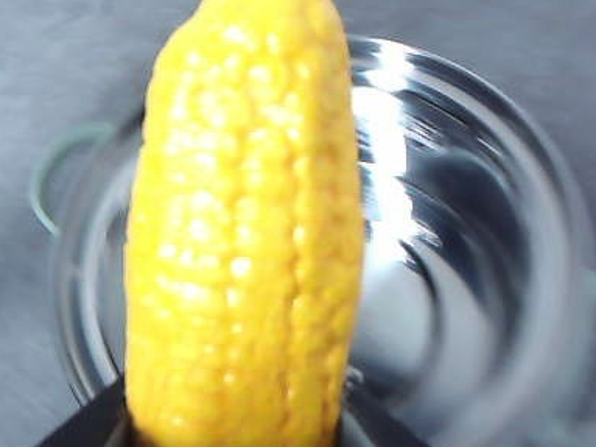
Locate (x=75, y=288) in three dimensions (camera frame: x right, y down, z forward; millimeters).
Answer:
(-106, 31, 326)

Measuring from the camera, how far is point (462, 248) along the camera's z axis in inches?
14.92

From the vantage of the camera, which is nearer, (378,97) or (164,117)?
(164,117)

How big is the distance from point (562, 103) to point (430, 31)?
111 mm

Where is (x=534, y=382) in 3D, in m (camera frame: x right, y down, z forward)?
(0.091, 0.061, 0.277)

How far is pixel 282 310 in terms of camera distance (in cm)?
9.7

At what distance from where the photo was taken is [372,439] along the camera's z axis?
10.3cm

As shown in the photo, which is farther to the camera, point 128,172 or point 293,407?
point 128,172

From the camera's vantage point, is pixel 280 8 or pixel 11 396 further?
pixel 11 396

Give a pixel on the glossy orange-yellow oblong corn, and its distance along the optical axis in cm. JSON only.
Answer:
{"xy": [243, 243], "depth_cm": 9.5}

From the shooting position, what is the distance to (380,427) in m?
0.11

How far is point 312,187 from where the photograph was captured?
0.318 ft

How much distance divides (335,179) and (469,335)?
0.968 feet

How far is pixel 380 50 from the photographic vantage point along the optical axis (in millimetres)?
343

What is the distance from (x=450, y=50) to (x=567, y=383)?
310mm

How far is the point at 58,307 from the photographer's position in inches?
12.57

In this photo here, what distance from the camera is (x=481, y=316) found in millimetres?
366

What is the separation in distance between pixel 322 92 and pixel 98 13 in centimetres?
54.3
